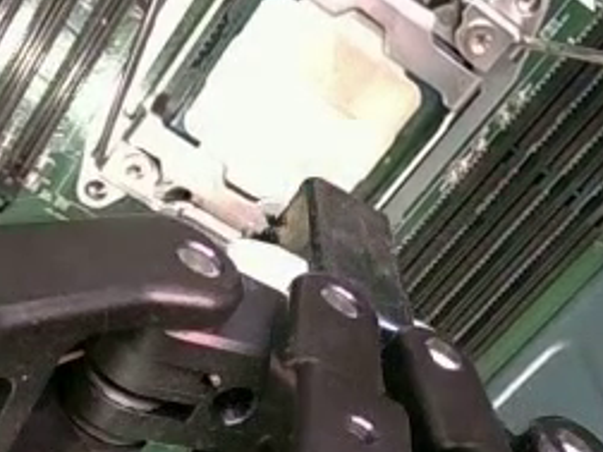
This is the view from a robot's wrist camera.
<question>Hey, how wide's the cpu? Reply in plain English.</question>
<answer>Around 4.3 cm across.</answer>
